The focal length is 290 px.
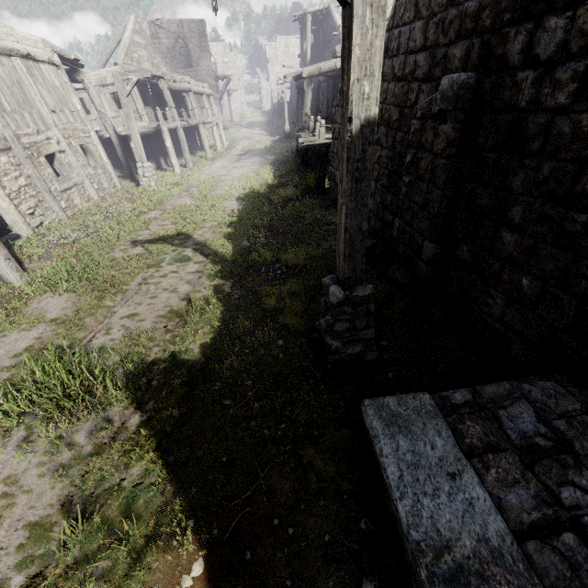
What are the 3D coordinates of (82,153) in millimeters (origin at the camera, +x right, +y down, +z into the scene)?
(-9246, -6117, 12836)

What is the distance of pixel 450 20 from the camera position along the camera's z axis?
166 inches

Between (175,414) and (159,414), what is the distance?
0.61 ft

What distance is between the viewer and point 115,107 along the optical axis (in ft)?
61.9

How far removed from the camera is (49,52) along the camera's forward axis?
11.6 meters

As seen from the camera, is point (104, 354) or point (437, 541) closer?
point (437, 541)

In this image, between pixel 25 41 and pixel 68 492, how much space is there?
51.4 feet

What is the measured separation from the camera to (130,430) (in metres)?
3.42

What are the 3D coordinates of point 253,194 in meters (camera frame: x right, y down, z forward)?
(-1.65, -4.02, 11.85)

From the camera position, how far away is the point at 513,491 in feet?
7.58

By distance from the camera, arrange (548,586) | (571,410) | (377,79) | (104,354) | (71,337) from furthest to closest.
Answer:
(71,337), (104,354), (571,410), (377,79), (548,586)

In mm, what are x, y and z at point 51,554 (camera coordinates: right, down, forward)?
(-2041, 2196, 2479)

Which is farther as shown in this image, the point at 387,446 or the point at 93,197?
the point at 93,197

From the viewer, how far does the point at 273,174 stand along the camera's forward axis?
16.1 m

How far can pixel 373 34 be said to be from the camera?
8.02 ft

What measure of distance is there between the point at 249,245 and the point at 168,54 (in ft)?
124

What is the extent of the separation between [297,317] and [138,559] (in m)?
3.37

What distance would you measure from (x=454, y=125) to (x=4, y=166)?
12.5 metres

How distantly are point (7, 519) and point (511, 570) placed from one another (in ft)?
13.6

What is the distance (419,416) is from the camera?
284cm

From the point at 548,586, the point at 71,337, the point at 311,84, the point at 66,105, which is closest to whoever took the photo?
the point at 548,586

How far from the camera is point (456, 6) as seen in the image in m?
4.07

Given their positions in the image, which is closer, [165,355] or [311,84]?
[165,355]
